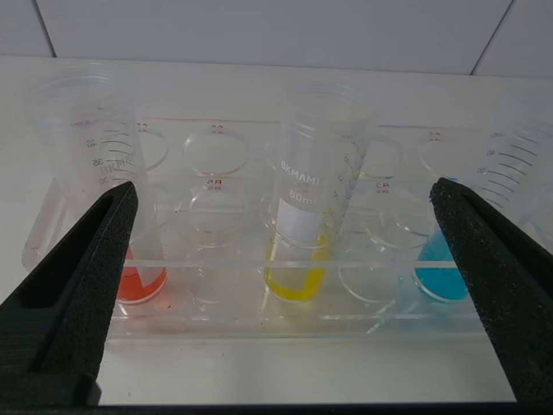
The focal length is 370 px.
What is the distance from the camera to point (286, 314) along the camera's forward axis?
0.208 meters

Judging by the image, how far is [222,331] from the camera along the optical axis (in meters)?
0.201

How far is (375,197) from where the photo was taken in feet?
0.874

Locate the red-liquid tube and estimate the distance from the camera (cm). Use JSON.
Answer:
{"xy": [136, 283], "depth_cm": 17.7}

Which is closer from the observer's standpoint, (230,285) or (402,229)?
(230,285)

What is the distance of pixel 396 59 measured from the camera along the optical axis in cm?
36.5

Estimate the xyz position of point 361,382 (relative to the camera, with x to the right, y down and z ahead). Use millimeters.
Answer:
(44, 90, 194)

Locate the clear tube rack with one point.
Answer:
[238,323]

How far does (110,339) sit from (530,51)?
0.439 m

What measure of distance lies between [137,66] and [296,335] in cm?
28.0

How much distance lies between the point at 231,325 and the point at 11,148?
0.704ft

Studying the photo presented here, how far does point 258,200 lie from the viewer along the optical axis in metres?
0.254

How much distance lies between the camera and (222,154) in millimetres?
282

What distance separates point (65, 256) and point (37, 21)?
12.64 inches

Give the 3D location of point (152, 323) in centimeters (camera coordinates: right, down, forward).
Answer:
(-6.7, 6.3, 19.7)

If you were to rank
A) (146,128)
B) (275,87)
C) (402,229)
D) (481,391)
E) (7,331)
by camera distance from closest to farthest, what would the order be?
(7,331) → (481,391) → (402,229) → (146,128) → (275,87)

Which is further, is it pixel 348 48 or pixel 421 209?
pixel 348 48

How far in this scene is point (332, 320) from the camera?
212mm

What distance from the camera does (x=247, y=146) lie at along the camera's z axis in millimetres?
290
